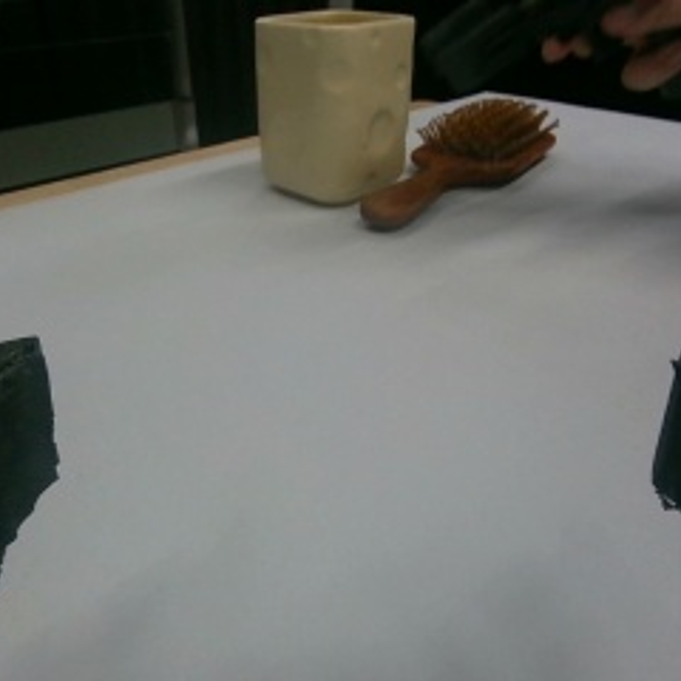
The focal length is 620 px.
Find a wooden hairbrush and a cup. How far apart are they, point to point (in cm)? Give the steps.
Wooden hairbrush: pixel (489, 140), depth ≈ 44.9 cm
Cup: pixel (333, 52), depth ≈ 35.8 cm
Offset in the image plane ≈ 12.2 cm
Depth offset = 44.9 − 35.8 = 9.1 cm
Straight-line distance = √(offset in the image plane² + depth offset²) = √(12.2² + 9.1²) = 15.2 cm
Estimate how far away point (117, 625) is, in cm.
16.1
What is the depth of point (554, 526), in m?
0.18
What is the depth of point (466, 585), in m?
0.17
